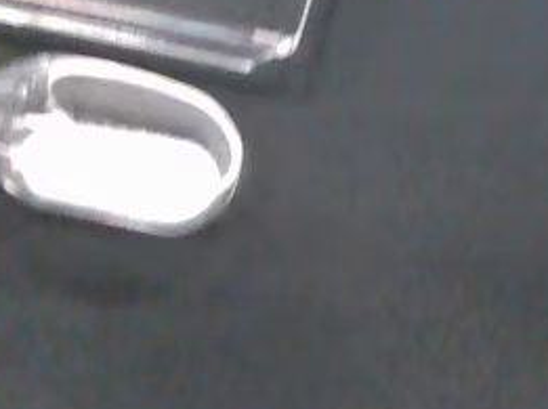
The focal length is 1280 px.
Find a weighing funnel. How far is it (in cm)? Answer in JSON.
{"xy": [106, 154], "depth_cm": 30.2}
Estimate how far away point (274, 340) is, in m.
0.289
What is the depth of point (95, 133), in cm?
30.3
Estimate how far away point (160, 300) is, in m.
0.291
